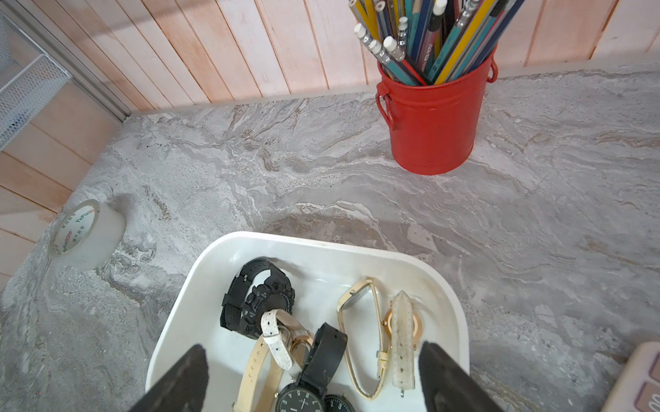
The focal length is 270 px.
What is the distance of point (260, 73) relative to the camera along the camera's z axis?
0.488m

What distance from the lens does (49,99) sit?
1.599 feet

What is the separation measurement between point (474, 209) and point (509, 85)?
0.172 m

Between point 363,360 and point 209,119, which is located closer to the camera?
point 363,360

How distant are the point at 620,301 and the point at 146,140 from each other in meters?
0.739

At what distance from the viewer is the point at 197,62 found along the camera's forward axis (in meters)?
0.497

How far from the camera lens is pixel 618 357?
0.203 m

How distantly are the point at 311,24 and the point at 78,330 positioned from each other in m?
0.535

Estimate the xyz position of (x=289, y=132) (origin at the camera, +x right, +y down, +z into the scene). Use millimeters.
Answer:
(-67, -112, 433)

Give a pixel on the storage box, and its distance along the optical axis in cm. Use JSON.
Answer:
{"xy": [322, 244], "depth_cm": 24.1}

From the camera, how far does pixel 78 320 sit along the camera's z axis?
0.373 m

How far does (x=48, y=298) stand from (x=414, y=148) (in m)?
0.595

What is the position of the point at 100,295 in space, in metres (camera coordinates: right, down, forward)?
(-0.343, 0.125, 0.383)

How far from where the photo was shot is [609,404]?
18.6 cm

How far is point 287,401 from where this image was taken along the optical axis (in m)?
0.217

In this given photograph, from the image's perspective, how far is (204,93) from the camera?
55.0cm

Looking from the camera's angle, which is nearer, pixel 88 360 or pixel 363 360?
pixel 363 360

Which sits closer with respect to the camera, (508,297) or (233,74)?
(508,297)
